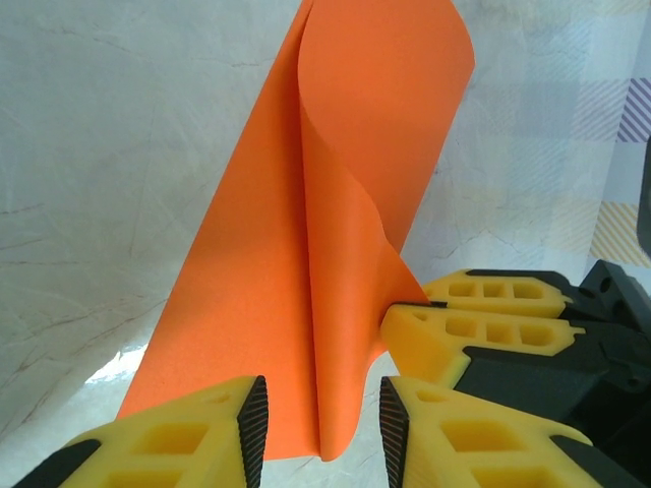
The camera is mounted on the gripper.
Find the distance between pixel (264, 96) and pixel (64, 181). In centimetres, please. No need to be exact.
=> It's about 6 centimetres.
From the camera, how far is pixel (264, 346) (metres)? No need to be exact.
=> Its depth is about 0.13 metres.
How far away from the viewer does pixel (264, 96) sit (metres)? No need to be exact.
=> 0.11 metres from the camera.
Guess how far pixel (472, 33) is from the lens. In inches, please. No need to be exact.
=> 7 inches.
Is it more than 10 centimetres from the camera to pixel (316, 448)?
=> yep
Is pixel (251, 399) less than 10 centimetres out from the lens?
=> yep
